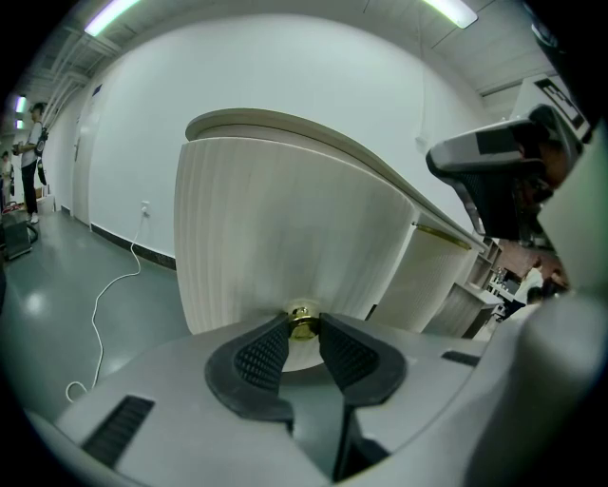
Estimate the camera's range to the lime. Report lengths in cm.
Can't see any lime.
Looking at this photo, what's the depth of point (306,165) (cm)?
9.3
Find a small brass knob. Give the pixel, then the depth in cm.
(302,321), 10.3 centimeters
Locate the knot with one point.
Not in this picture.
